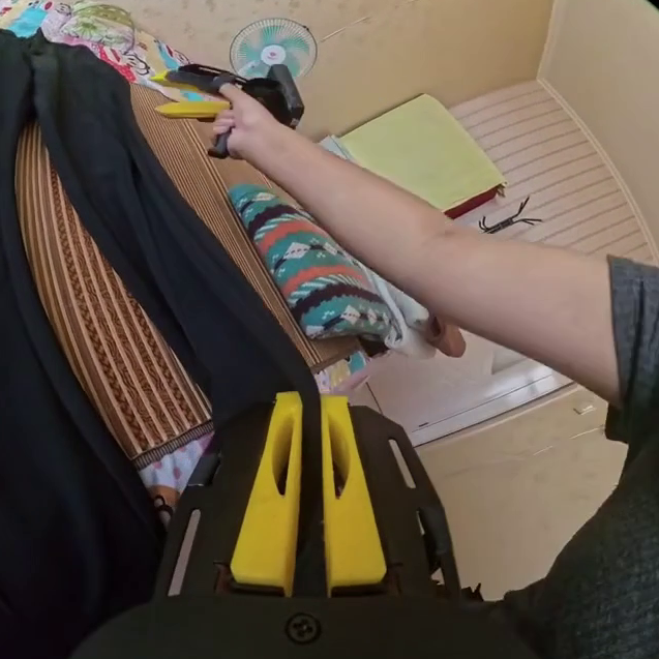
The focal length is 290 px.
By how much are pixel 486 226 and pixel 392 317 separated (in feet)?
6.69

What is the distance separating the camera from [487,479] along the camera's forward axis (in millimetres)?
1090

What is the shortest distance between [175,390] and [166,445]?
0.214 ft

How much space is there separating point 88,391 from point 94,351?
43 millimetres

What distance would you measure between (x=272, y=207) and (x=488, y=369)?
2369mm

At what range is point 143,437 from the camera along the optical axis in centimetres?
22.9

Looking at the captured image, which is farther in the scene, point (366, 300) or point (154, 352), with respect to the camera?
point (366, 300)

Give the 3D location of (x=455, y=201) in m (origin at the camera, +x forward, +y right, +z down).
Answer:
(2.130, 0.970, -1.044)

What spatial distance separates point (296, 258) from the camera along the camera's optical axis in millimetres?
630

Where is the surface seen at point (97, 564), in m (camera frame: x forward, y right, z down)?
(0.120, -0.169, 0.155)

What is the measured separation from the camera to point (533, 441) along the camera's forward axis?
1.16m

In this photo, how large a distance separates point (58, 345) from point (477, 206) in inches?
110.56

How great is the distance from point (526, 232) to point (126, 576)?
2945 millimetres

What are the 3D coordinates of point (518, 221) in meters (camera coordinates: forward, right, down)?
(2.190, 1.594, -1.005)

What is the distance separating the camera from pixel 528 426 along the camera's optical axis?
130.8 cm

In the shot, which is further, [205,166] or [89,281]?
[205,166]

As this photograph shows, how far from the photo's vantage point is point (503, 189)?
2085mm

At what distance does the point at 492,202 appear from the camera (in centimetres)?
224.8

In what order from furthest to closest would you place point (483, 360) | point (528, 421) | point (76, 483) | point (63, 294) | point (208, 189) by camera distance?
point (483, 360) > point (528, 421) > point (208, 189) > point (63, 294) > point (76, 483)

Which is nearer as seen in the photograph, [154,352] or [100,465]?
[100,465]

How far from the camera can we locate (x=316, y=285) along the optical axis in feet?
2.03

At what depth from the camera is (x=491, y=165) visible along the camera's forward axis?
1974mm

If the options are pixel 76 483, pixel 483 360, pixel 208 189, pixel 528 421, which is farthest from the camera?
pixel 483 360
